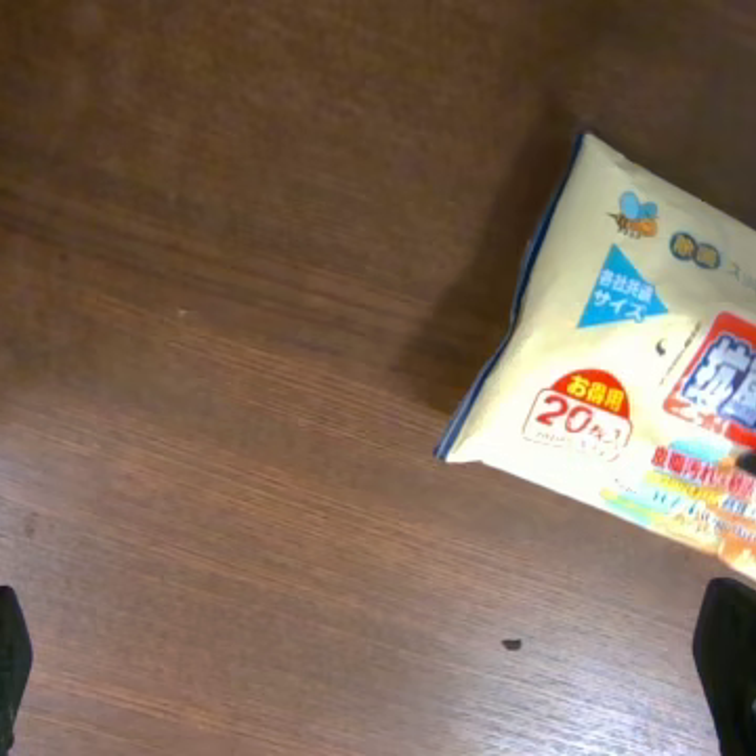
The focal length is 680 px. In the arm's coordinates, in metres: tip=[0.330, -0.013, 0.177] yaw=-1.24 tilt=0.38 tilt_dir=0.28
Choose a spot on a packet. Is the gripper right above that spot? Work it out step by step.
Packet: at (675, 364)
Spot straight below the gripper: (353, 427)
Gap right in the picture: about 0.120 m
Gap up in the picture: about 0.029 m
Picture right, in the arm's axes = (cos(yaw), sin(yaw)) = (cos(-1.24), sin(-1.24)) = (0.325, -0.946)
Picture up, in the arm's axes = (-sin(yaw), cos(yaw)) = (0.946, 0.325)
Move = gap right * picture right + gap up * picture up = 0.120 * (0.325, -0.946) + 0.029 * (0.946, 0.325) = (0.066, -0.104) m
New position = tip + move = (0.330, -0.013) + (0.066, -0.104) = (0.396, -0.117) m
Distance to move = sqrt(0.066^2 + (-0.104)^2) = 0.123 m
Lined up (within 0.02 m)? 0.123 >= 0.02, so no
